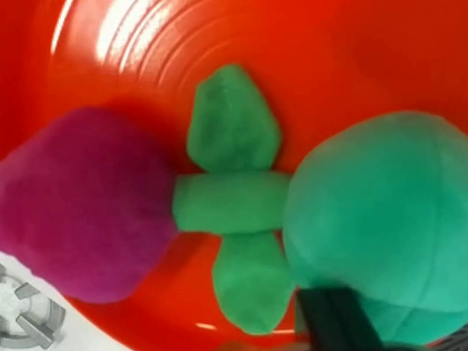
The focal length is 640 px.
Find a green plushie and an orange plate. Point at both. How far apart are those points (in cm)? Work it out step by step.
Green plushie: at (400, 223), depth ~ 15.7 cm
Orange plate: at (369, 32), depth ~ 19.7 cm
Gap in the image plane ~ 6.1 cm
Depth gap = 19.7 - 15.7 = 4.0 cm
Distance = sqrt(gap in the image plane**2 + depth gap**2) = sqrt(6.1**2 + 4.0**2) = 7.3 cm
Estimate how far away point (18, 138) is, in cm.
22.6
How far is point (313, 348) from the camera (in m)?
0.139
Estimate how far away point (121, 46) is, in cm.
21.4
